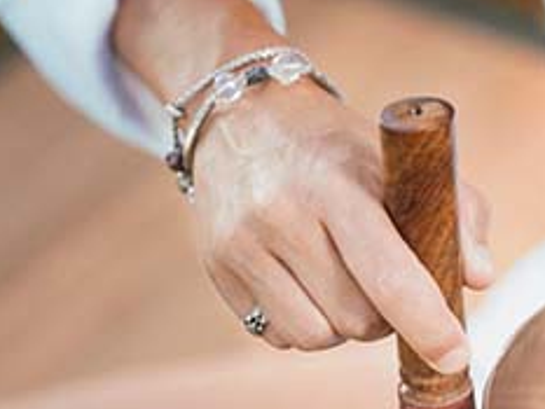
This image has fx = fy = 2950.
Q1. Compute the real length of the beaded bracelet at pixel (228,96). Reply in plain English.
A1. A ruler laid along the beaded bracelet at pixel (228,96) would read about 0.064 m.

